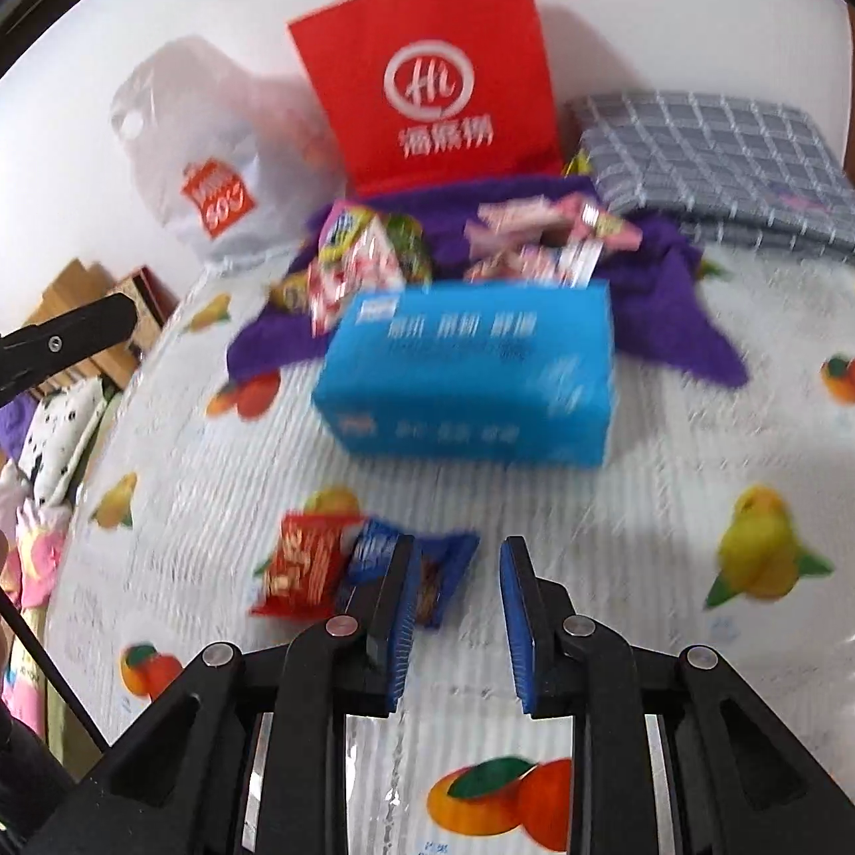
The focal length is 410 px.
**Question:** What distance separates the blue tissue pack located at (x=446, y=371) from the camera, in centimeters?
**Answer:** 19.2 cm from the camera.

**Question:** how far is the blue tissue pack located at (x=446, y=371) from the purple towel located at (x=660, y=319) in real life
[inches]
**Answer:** Just about 5.3 in.

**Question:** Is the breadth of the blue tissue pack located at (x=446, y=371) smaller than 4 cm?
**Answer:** no

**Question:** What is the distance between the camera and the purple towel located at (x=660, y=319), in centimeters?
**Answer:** Its depth is about 21.8 cm.

